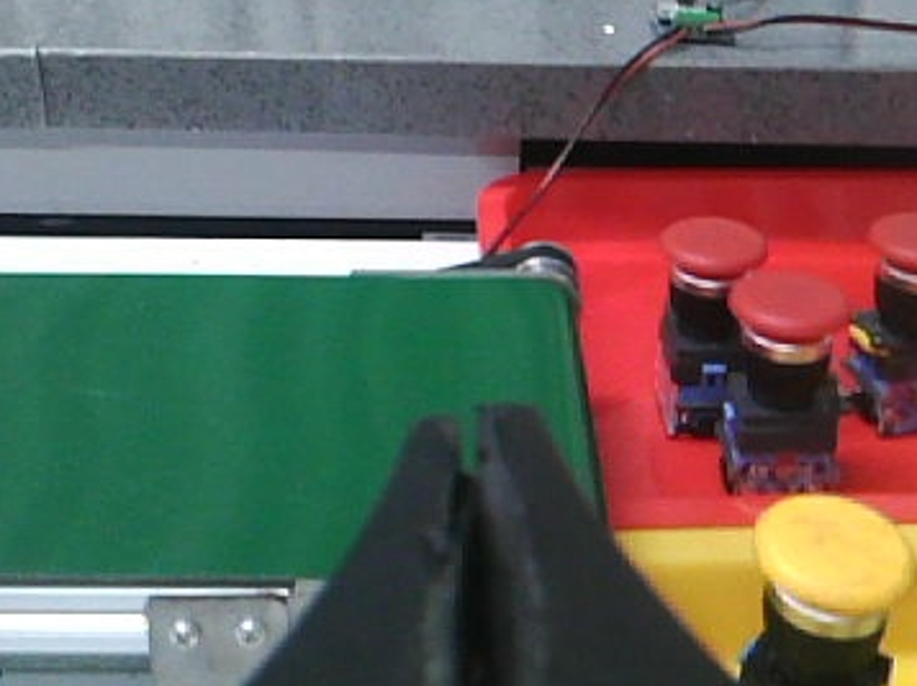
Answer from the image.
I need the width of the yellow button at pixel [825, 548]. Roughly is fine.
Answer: 4 cm
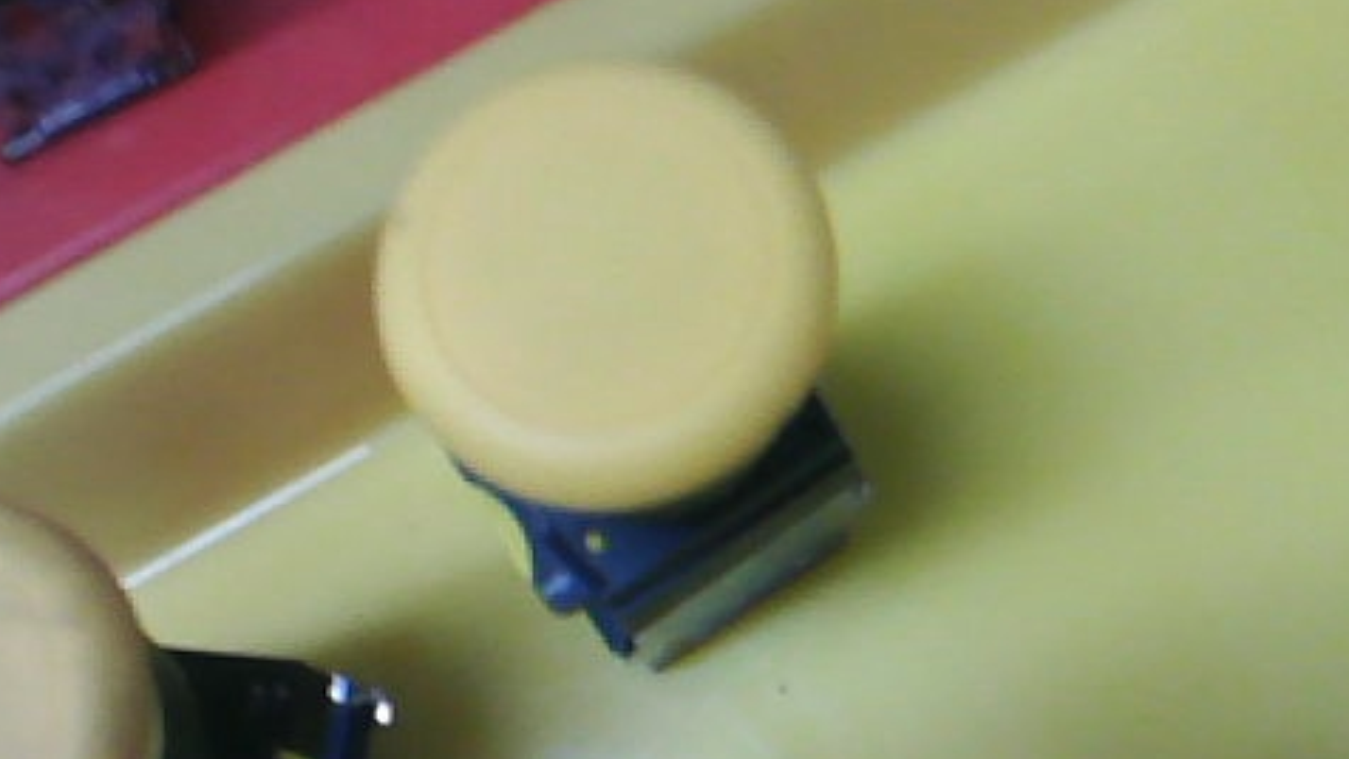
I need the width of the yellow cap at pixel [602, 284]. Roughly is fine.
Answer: 4 cm
